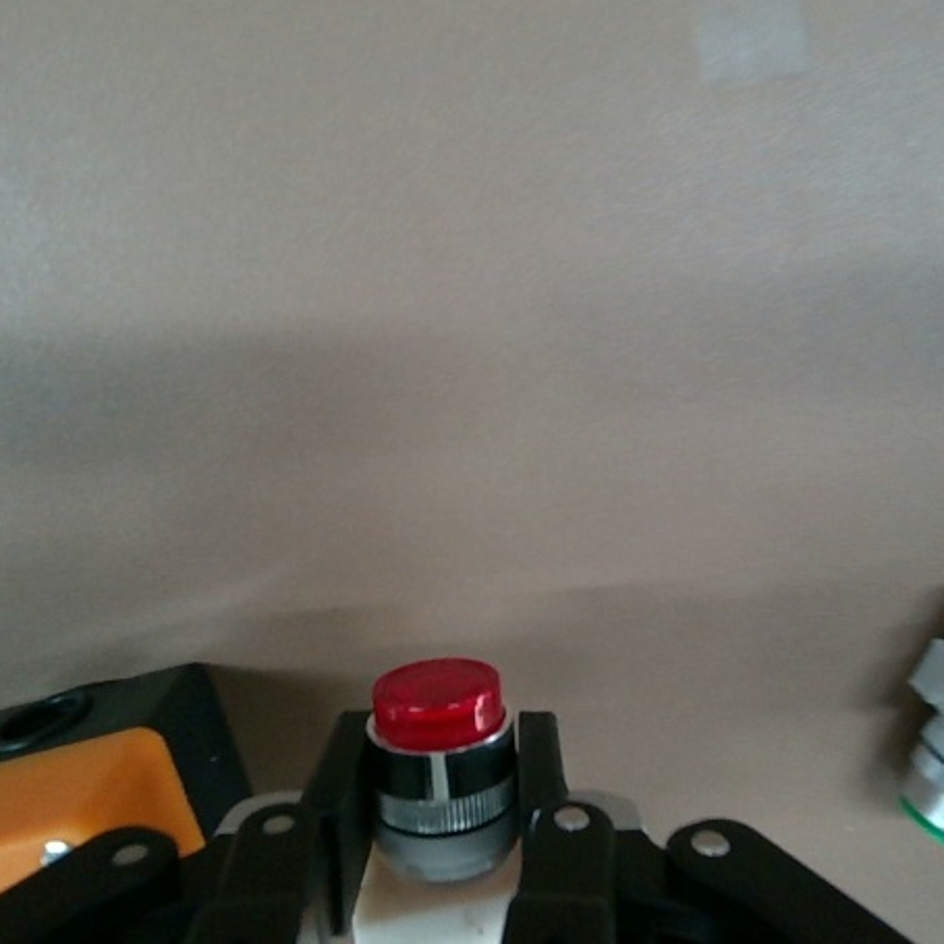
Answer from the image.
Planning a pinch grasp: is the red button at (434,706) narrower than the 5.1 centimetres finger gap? yes
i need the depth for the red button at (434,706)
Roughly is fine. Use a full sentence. From the viewpoint of this photo, the red button at (434,706) is 14 centimetres away.
